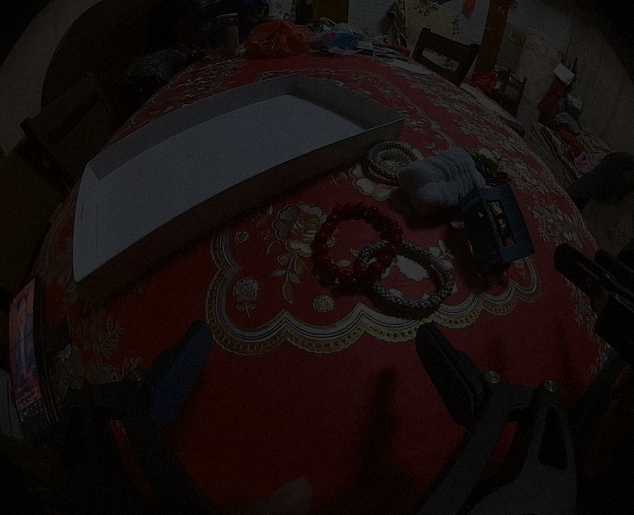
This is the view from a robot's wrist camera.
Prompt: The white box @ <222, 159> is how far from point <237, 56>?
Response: 69.8 centimeters

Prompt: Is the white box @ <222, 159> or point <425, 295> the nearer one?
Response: point <425, 295>

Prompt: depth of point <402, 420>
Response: 10.8 centimeters

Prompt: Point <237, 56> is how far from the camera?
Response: 57.9 centimeters

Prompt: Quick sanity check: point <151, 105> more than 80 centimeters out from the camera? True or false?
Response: false

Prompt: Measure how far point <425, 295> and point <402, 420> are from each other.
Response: 8.1 centimeters

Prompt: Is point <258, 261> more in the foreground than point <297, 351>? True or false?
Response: false

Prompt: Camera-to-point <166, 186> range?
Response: 20.2 centimeters

